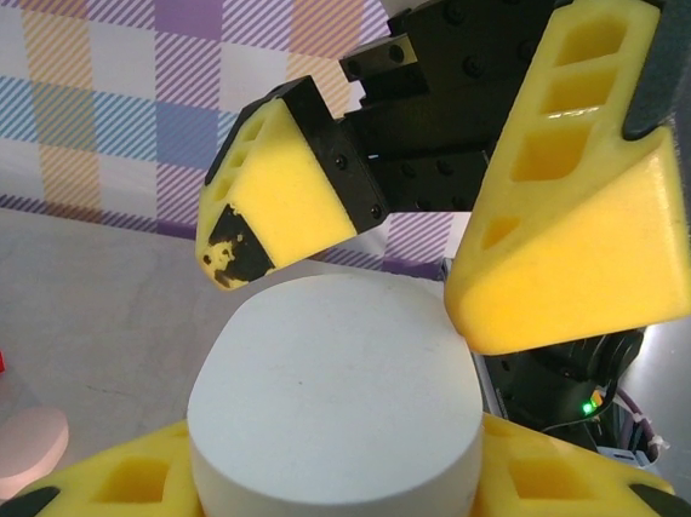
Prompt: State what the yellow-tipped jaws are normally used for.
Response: Gripping and holding objects

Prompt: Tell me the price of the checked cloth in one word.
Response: Unknown

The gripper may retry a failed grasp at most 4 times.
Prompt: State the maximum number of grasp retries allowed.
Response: 4 retries

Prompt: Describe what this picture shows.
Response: A rounded white object is held between yellow gripper fingers, with another black and yellow robot gripper reaching toward it above a pale surface and a colourful checked cloth behind.

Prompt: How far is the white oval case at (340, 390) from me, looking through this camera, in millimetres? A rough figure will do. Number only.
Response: 60

